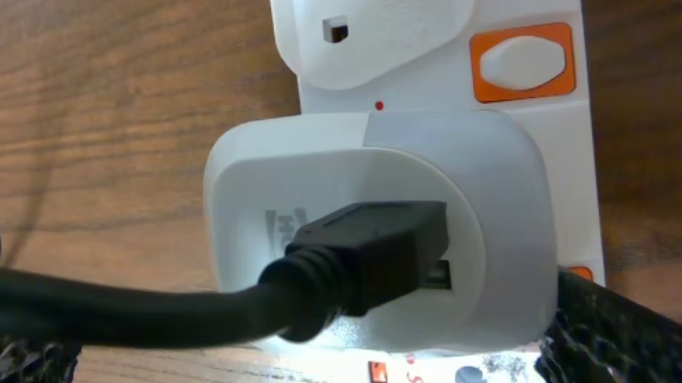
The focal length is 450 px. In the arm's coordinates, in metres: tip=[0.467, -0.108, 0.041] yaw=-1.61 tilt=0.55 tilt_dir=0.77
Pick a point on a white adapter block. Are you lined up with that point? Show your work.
White adapter block: pixel (299, 166)
Where the gripper would land: (351, 254)
Offset right in the image ≈ 0.007 m, ignoring height (the point only appears left of the landing spot because of the viewpoint)
Offset up in the image ≈ 0.033 m
Image right, in the arm's axes = (cos(yaw), sin(yaw)) = (cos(-1.61), sin(-1.61)) = (-0.039, -0.999)
Image up, in the arm's axes = (-sin(yaw), cos(yaw)) = (0.999, -0.039)
Move = offset right × image right + offset up × image up = 0.007 × (-0.039, -0.999) + 0.033 × (0.999, -0.039) = (0.033, -0.008) m
Goal = tip + move = (0.467, -0.108) + (0.033, -0.008) = (0.500, -0.116) m
Length of the move = √(0.033² + (-0.008)²) = 0.034 m
Lined up (within 0.02 m)? 0.034 ≥ 0.02, so no
